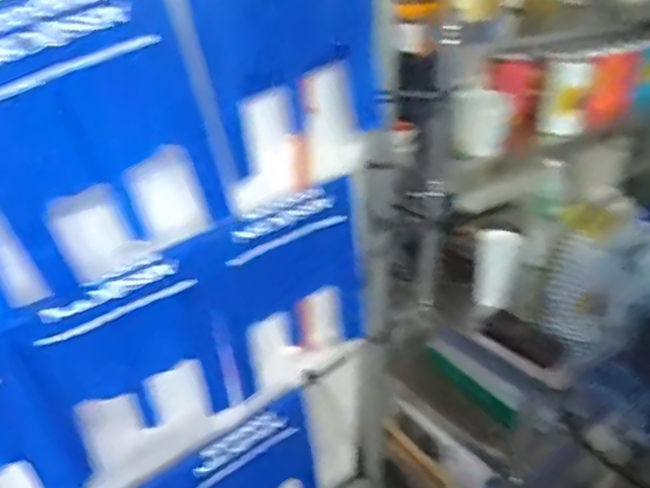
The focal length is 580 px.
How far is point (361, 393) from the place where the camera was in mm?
1505

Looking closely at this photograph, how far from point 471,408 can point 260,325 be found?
2.049 ft

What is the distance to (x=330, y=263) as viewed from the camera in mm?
1228

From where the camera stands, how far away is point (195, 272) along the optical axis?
3.337ft

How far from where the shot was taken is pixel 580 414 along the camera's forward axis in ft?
3.55

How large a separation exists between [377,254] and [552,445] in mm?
628

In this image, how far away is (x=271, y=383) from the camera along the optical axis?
4.211 feet

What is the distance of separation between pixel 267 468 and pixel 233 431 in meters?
0.19

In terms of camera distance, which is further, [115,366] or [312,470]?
[312,470]

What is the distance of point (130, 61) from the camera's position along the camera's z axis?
0.81m

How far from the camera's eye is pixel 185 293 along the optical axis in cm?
102.7

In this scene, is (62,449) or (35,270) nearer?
(35,270)

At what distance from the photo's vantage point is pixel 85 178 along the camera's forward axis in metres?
0.85

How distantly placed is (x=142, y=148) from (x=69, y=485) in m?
0.61

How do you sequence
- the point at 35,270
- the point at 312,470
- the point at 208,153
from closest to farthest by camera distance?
1. the point at 35,270
2. the point at 208,153
3. the point at 312,470

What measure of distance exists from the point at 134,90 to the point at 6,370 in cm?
45.9

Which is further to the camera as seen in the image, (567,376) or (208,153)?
(567,376)

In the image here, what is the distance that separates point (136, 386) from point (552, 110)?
1.10 metres

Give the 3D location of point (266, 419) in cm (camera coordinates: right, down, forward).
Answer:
(-12.5, 37.2, 123.2)

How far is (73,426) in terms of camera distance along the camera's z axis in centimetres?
99.3

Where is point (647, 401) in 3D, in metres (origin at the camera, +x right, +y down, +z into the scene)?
(0.429, 0.210, 0.787)

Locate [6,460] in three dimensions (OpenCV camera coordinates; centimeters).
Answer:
(-51.3, 34.8, 92.7)

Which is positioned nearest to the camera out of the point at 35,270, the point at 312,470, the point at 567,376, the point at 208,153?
the point at 35,270
